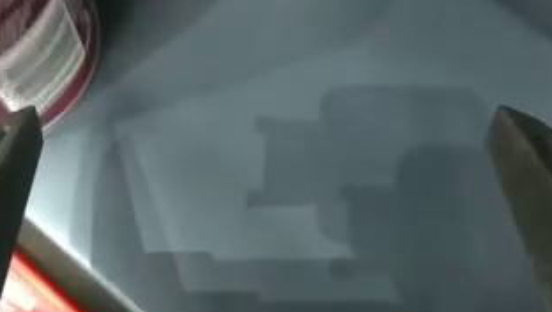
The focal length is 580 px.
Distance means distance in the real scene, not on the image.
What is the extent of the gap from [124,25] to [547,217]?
0.418 feet

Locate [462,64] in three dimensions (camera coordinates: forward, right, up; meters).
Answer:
(0.186, 0.057, 0.028)

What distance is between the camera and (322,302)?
0.16m

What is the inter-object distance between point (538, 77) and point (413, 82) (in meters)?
0.04

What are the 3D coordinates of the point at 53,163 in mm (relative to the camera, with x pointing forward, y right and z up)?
(162, -65, -3)

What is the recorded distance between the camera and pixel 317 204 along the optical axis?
0.552 ft

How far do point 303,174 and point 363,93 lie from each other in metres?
0.03

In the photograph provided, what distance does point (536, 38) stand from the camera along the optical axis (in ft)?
0.63

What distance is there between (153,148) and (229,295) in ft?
0.15

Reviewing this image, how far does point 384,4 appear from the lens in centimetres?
18.8

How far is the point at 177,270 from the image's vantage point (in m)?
0.16

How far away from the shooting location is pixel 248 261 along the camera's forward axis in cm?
16.2

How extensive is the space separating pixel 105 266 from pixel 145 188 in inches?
0.96

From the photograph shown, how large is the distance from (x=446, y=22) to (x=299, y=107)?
56 mm

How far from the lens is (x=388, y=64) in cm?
18.3

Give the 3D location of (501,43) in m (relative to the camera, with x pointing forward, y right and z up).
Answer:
(0.189, 0.070, 0.035)

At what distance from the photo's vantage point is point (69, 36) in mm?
145

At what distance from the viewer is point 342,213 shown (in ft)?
0.55
